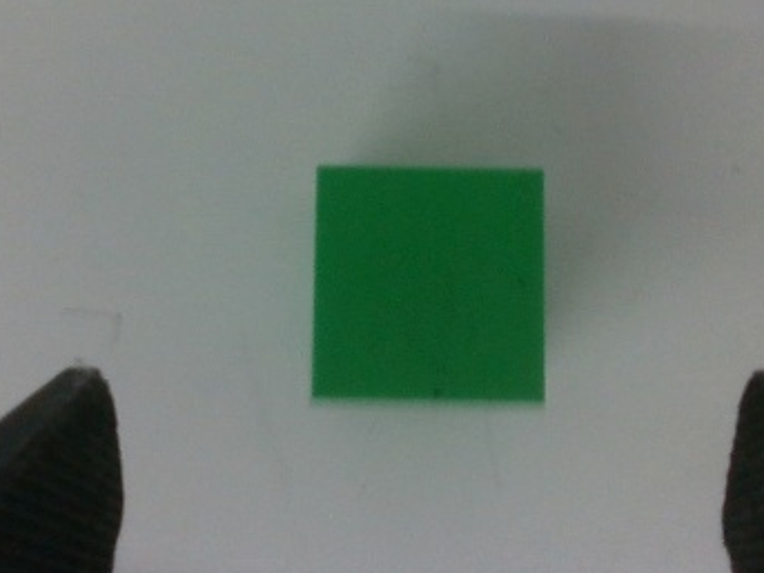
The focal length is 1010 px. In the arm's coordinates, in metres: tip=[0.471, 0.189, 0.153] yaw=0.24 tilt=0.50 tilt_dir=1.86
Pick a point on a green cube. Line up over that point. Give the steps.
Green cube: at (428, 284)
Going straight down, the gripper lands at: (409, 396)
Gap right in the picture ≈ 0.005 m
Gap up in the picture ≈ 0.024 m
Picture right, in the arm's axes = (cos(yaw), sin(yaw)) = (cos(0.24), sin(0.24)) = (0.971, 0.238)
Picture up, in the arm's axes = (-sin(yaw), cos(yaw)) = (-0.238, 0.971)
Move = gap right × picture right + gap up × picture up = 0.005 × (0.971, 0.238) + 0.024 × (-0.238, 0.971) = (-0.001, 0.024) m
Goal = tip + move = (0.471, 0.189) + (-0.001, 0.024) = (0.470, 0.213) m
Length of the move = √((-0.001)² + 0.024²) = 0.024 m
Lined up before moving (within 0.02 m)? 0.024 ≥ 0.02, so no
